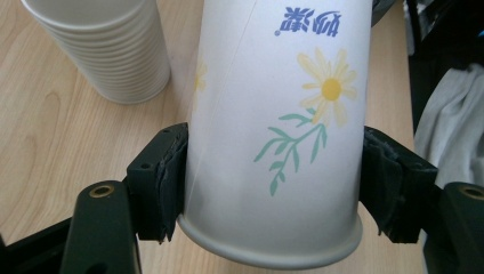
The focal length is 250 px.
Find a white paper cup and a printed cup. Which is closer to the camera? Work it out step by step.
White paper cup: pixel (106, 32), depth ≈ 14.2 cm
Printed cup: pixel (269, 215), depth ≈ 7.1 cm
Compare the depths: 7.1 < 14.2
Closer to the camera: printed cup
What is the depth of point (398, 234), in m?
0.075
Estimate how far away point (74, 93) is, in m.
0.222
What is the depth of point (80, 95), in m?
0.222
